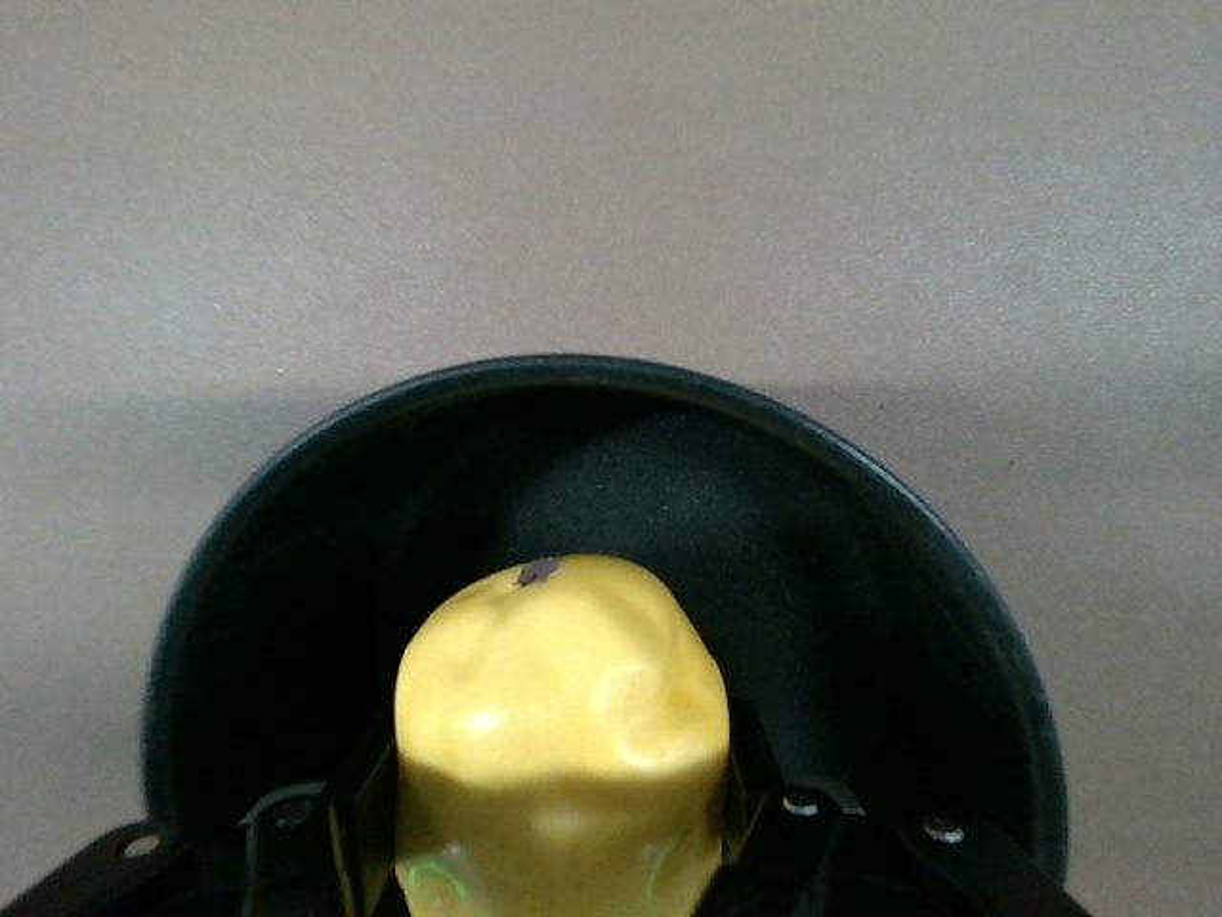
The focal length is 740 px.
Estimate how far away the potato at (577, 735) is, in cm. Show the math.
Real size ≈ 6.0 cm
Edge pixels: (396, 735), (730, 735)
Size in pixels = 730 − 396 = 334 px
Distance from the camera = focal length × real size / size in pixels = 740 × 6.0 / 334 = 13.3 cm
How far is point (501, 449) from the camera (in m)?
0.211
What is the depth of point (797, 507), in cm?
20.1
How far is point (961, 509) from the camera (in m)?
0.198
